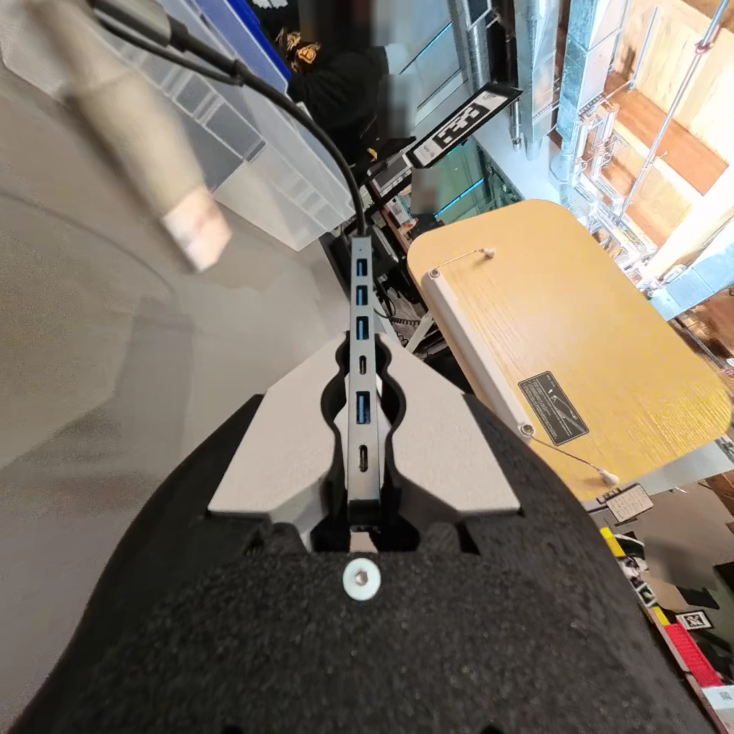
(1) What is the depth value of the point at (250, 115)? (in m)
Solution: About 0.243 m from the camera.
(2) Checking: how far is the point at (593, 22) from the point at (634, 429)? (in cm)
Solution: Straight line: 405.6 cm.
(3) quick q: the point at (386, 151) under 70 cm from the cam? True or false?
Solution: False
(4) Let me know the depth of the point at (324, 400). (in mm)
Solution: 94 mm, roughly.
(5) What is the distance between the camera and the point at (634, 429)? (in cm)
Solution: It's 30.3 cm away.
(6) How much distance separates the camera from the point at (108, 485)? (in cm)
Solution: 11.9 cm from the camera.
